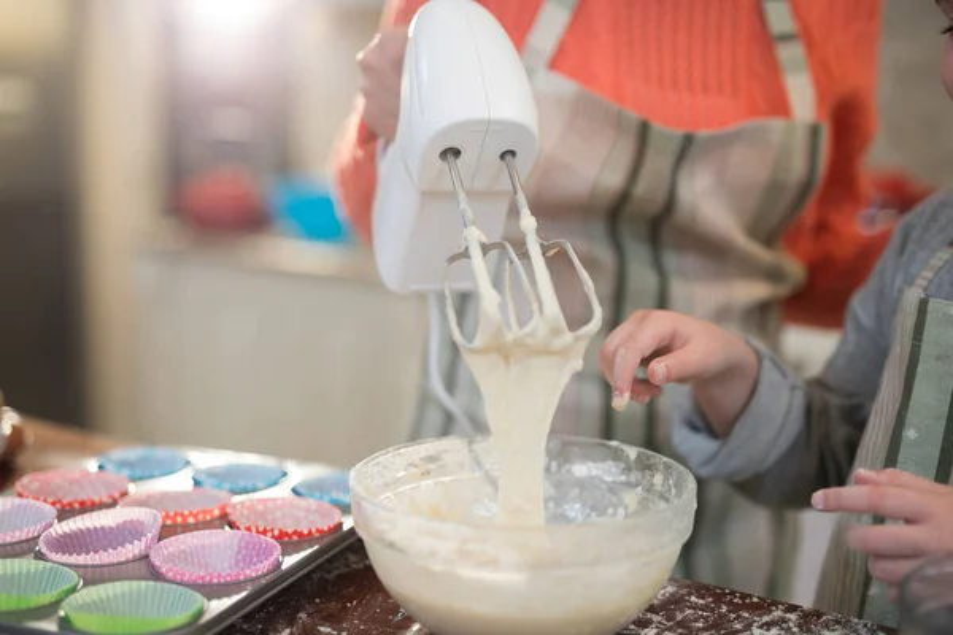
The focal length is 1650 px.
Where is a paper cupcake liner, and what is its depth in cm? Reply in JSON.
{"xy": [215, 558], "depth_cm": 97.3}
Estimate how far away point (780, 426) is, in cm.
111.8
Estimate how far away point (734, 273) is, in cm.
126.2
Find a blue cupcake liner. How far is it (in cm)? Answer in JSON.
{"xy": [240, 477], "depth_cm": 111.0}
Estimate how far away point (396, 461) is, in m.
0.995
